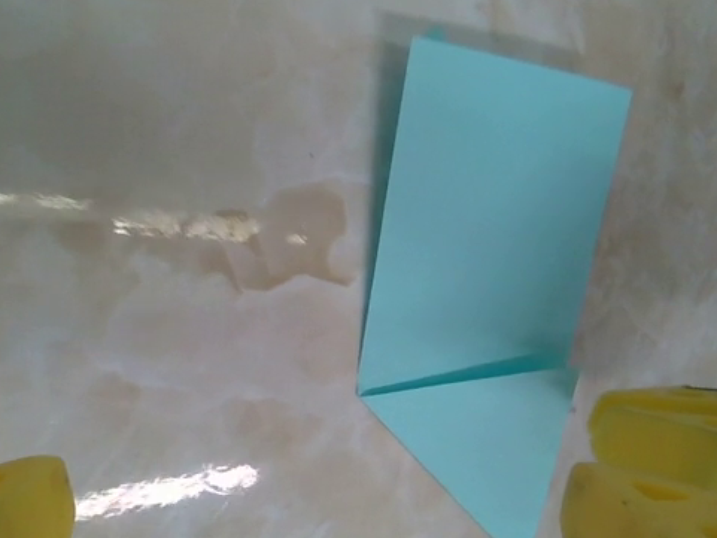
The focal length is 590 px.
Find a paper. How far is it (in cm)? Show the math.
Location: (507, 143)
Opposite edges: (441, 482), (522, 63)
Apparent size = √((522 - 441)² + (482 - 63)²) = 427 px
Real size ≈ 14.6 cm
Depth = focal length × real size / apparent size = 590 × 14.6 / 427 = 20.2 cm
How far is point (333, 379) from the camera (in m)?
0.169
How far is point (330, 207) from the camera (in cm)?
15.9
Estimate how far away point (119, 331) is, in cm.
13.0
